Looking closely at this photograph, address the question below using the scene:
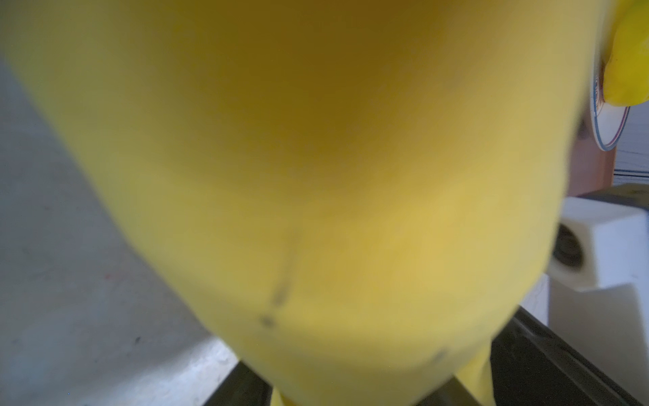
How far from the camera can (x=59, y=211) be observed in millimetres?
73

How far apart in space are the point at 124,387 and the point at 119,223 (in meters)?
0.060

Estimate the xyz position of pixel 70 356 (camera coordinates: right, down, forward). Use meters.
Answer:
(-0.090, 0.047, 0.078)

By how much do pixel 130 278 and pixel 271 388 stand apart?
0.064m

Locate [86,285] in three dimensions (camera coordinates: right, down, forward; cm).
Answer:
(-8.4, 2.4, 7.8)

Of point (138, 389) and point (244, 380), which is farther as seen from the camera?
point (138, 389)

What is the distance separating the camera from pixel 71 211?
75 millimetres

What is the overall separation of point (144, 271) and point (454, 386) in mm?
113

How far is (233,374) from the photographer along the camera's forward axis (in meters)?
0.071

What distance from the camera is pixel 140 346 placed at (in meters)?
0.088

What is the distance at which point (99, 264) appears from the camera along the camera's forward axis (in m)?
0.080

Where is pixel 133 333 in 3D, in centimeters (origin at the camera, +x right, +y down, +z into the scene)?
(-7.5, 4.4, 8.7)

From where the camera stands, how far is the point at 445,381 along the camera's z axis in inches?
2.96

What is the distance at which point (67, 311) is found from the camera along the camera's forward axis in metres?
0.077

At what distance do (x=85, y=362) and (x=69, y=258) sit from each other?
0.036 m

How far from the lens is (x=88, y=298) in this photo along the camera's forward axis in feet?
0.259

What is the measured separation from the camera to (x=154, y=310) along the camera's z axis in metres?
0.090
